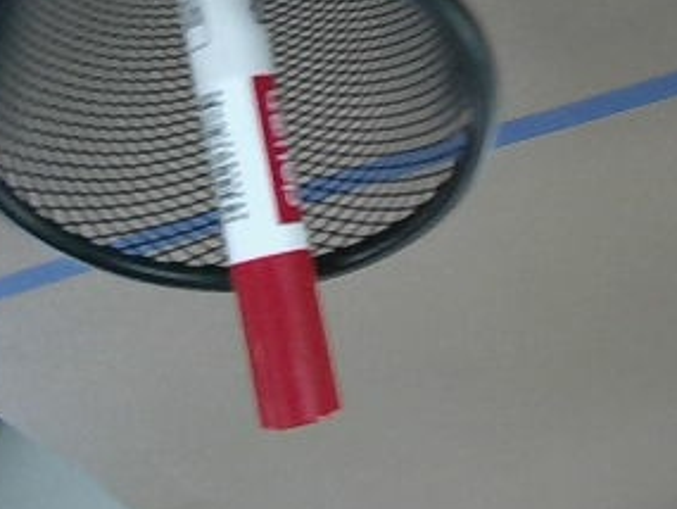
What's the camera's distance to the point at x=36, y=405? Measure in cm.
44.9 centimetres, roughly.

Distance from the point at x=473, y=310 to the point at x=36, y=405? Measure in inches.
I get 6.5 inches.

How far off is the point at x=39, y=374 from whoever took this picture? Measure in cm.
Maybe 43.0 centimetres.

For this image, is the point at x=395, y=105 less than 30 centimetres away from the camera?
Yes.

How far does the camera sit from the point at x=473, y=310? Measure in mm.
I'd estimate 398 millimetres.

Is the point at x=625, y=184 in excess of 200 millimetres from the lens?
Yes.

